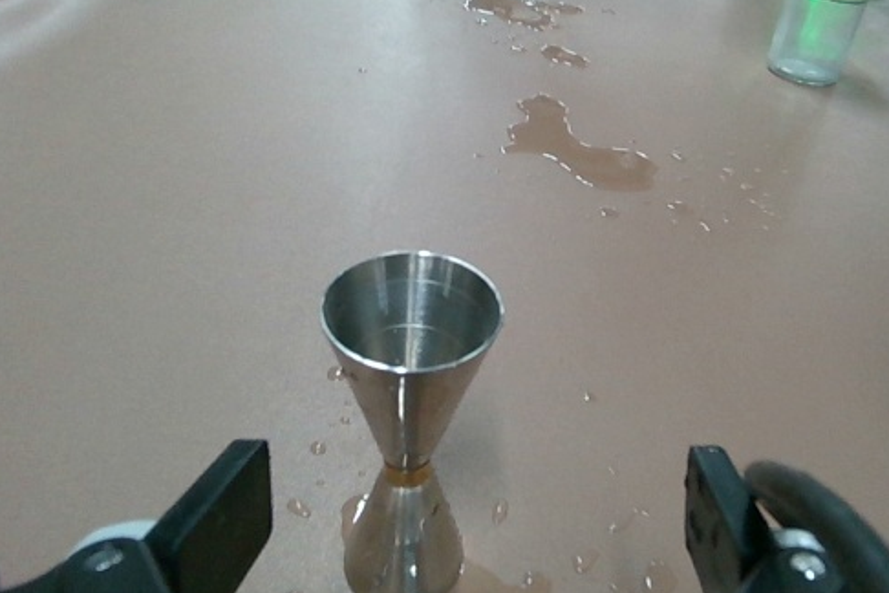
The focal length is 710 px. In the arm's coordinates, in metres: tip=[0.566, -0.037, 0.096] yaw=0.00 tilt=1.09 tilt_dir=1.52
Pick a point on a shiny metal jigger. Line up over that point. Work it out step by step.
Shiny metal jigger: at (408, 416)
Spot straight below the gripper: below the image
Offset right in the image ~ -0.019 m
Offset up in the image ~ 0.021 m
Image right, in the arm's axes = (cos(yaw), sin(yaw)) = (cos(0.00), sin(0.00)) = (1.000, 0.000)
Image up, in the arm's axes = (-sin(yaw), cos(yaw)) = (0.000, 1.000)
Move = offset right * image right + offset up * image up = -0.019 * (1.000, 0.000) + 0.021 * (0.000, 1.000) = (-0.019, 0.021) m
Target = tip + move = (0.566, -0.037) + (-0.019, 0.021) = (0.547, -0.016) m
Length of the move = sqrt((-0.019)**2 + 0.021**2) = 0.028 m
Lined up before the move (within 0.02 m)? 0.028 >= 0.02, so no
